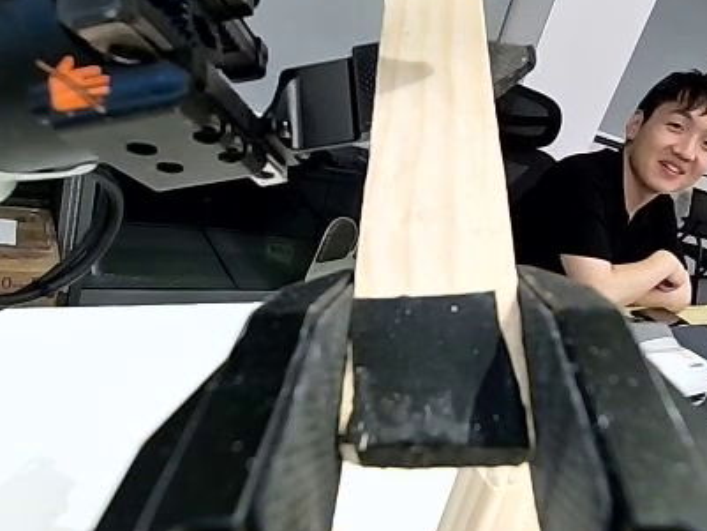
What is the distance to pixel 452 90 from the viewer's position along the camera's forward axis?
133 mm

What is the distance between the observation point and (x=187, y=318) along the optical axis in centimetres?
62.9

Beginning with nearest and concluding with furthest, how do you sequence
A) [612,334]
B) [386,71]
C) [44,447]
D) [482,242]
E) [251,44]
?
[612,334] → [482,242] → [386,71] → [251,44] → [44,447]

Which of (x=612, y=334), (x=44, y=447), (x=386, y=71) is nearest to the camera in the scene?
(x=612, y=334)

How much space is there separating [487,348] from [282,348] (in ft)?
0.119

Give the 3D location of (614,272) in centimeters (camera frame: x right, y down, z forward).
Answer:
(53.1, 1.5, 102.6)

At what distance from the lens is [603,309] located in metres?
0.072

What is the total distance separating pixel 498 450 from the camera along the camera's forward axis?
3.09 inches

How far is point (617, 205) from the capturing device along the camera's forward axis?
1.076 metres

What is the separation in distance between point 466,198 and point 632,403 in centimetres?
6.4

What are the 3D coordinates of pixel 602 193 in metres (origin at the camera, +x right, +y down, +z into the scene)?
(0.528, -0.154, 1.072)

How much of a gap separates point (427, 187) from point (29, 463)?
422 mm

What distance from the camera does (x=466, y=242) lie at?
4.13 inches

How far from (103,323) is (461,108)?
1.781 feet

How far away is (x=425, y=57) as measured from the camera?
14.2 cm

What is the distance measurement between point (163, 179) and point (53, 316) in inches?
18.46

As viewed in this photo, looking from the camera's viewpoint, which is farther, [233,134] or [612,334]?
[233,134]

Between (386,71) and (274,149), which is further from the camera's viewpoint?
(274,149)

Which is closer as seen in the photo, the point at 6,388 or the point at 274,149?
the point at 274,149

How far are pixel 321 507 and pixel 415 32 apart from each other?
0.125m

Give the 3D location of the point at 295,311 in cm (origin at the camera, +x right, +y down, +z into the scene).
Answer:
(-0.8, 0.7, 8.0)

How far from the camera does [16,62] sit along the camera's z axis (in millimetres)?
149

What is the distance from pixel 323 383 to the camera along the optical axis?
0.077m
